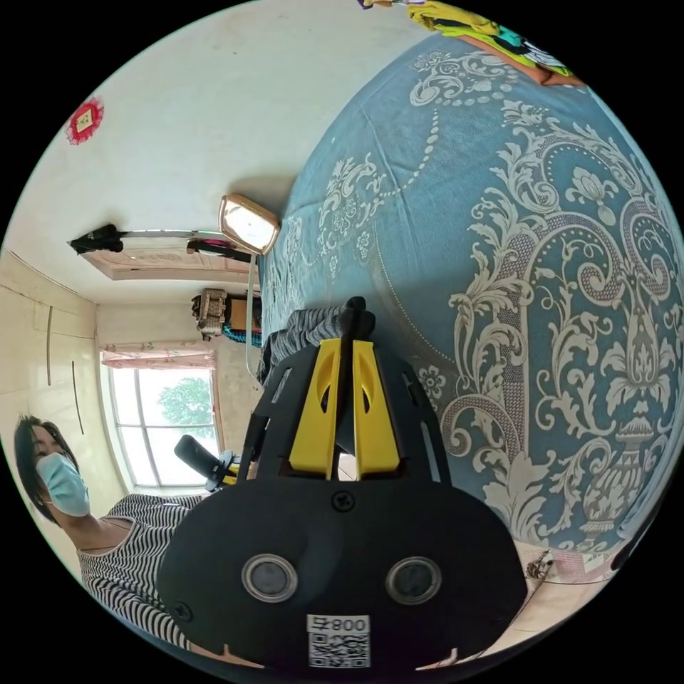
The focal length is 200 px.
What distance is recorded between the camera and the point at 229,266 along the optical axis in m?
1.468

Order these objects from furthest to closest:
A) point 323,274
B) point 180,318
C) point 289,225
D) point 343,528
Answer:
1. point 180,318
2. point 289,225
3. point 323,274
4. point 343,528

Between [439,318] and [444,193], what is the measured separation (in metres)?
0.132

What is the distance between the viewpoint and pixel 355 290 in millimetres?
288

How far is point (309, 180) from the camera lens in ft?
1.524

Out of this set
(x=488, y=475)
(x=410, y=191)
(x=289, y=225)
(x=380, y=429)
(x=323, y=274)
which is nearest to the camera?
(x=380, y=429)

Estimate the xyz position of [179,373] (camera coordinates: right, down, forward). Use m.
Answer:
(-2.278, 0.349, 2.210)

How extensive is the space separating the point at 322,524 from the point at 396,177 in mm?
329

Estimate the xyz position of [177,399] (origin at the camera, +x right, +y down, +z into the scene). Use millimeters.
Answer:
(-2371, 724, 2210)

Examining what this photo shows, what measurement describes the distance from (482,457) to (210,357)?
286.8 cm

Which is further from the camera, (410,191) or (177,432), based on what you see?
(177,432)

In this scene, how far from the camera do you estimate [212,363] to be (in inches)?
91.29

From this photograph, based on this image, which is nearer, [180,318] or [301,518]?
[301,518]

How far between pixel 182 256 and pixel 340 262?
5.023 ft

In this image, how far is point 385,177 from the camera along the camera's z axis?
0.733 ft

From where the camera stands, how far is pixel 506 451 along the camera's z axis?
109 mm

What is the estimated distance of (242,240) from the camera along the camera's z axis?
87.9cm

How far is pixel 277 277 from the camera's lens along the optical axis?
737 millimetres

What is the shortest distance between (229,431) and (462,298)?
3155mm

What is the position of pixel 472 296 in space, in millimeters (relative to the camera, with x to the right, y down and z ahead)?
(106, -43, 143)

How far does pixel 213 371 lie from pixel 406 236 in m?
2.873

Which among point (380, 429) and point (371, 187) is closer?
point (380, 429)

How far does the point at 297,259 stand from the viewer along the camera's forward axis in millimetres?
541
